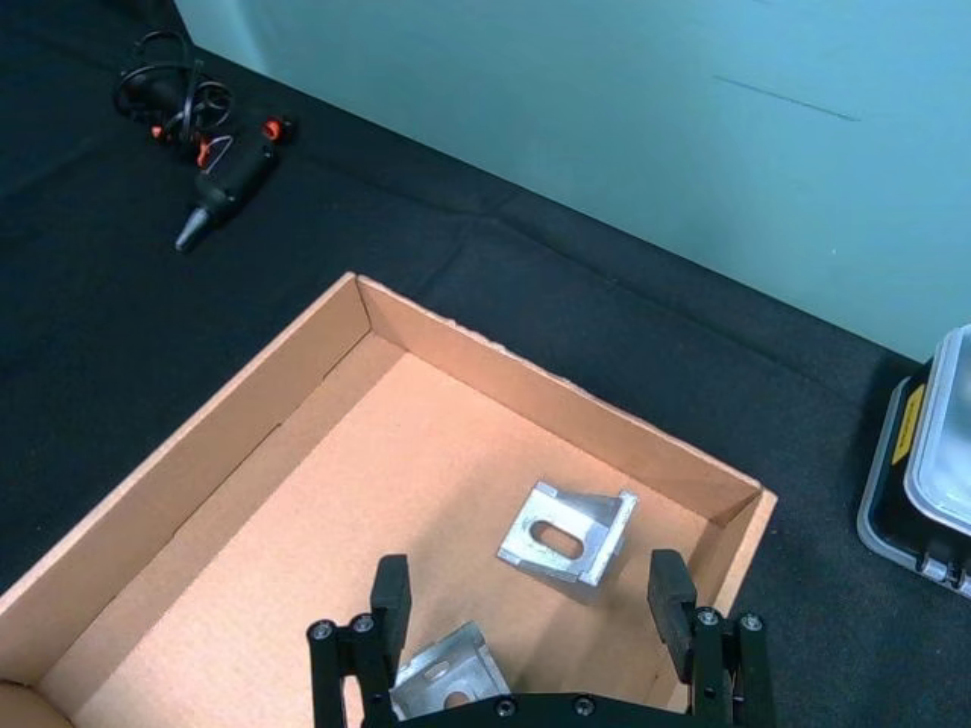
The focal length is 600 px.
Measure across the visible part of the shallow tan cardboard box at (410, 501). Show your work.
Physical span ≈ 24.0 cm
Edge pixels: (103, 501), (774, 501)
Span in the image = 774 - 103 = 671 px
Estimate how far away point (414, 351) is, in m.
0.29
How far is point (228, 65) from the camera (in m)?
0.46
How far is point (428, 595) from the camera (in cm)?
23.0
